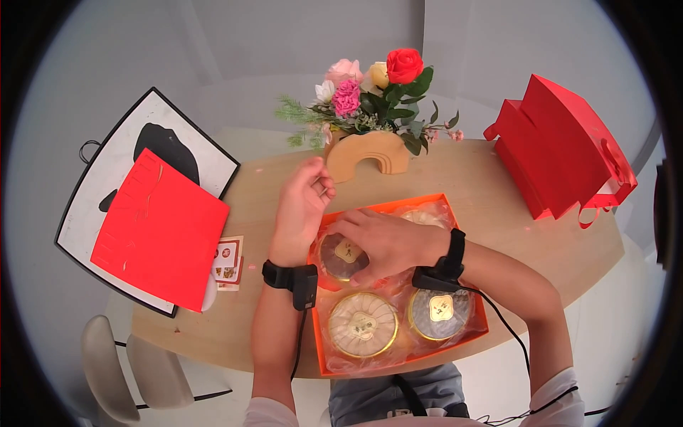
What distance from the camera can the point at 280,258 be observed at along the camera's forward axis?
305mm

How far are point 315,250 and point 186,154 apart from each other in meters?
0.443

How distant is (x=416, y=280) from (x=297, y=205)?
20.2cm

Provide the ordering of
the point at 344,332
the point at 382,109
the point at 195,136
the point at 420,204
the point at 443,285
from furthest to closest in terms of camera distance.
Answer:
the point at 195,136
the point at 420,204
the point at 382,109
the point at 344,332
the point at 443,285

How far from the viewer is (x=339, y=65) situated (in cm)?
37.6

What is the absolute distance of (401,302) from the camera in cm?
33.9

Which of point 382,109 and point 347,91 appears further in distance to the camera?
point 382,109

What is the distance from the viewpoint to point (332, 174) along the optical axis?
0.503 meters

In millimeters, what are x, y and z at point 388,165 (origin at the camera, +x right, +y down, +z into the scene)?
(126, -124, 528)

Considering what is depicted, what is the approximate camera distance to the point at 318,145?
437 mm

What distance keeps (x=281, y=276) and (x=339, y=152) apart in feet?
0.935

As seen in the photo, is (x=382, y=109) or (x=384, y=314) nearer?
(x=384, y=314)

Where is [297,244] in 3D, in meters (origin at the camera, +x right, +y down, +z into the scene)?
(-0.059, 0.043, 0.311)

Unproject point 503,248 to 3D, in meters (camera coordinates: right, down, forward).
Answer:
(0.374, 0.077, 0.389)

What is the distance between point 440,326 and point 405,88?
1.271 ft

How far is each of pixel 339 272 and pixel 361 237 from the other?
0.294 ft

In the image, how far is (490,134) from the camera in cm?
52.4

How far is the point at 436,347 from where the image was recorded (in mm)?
287

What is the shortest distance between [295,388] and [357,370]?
1901 millimetres

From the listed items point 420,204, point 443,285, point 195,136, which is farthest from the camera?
point 195,136

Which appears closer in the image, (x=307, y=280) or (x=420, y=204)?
(x=307, y=280)

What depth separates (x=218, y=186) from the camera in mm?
557

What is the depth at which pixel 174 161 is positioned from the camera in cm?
44.9
